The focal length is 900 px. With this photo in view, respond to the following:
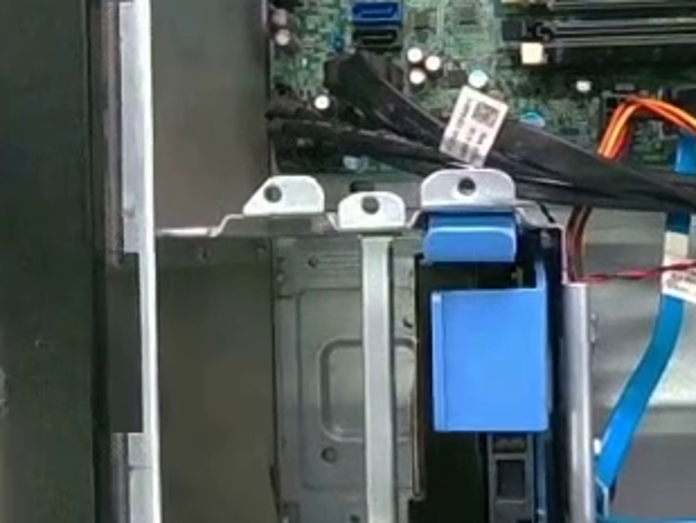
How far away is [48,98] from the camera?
0.527ft

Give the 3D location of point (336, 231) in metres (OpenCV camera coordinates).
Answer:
(-0.002, -0.006, 0.168)

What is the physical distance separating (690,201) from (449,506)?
0.391ft

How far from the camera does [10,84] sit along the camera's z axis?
16.2cm

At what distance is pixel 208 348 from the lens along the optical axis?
0.845ft

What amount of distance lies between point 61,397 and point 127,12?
2.68 inches

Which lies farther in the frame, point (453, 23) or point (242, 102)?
point (453, 23)

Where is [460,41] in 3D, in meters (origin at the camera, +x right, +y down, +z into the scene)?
(0.039, -0.075, 0.301)

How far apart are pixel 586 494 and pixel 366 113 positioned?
13.1 cm

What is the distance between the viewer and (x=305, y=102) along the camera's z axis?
12.16 inches

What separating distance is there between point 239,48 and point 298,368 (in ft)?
0.389

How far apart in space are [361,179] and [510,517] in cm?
16.8

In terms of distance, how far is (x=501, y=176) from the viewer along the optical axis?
6.34 inches

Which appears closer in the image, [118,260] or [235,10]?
[118,260]

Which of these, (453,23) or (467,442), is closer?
(467,442)

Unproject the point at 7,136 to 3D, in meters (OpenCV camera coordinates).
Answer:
(-0.057, -0.022, 0.162)

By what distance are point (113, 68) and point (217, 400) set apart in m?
0.125

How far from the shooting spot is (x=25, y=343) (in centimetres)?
16.2

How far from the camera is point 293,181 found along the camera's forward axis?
168 mm

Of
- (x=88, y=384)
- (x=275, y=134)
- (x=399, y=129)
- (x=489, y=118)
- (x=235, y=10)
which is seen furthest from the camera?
(x=275, y=134)

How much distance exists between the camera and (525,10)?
0.955 ft

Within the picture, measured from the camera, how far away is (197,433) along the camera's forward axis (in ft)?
0.806

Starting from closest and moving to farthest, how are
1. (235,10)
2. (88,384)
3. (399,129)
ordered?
(88,384) → (399,129) → (235,10)
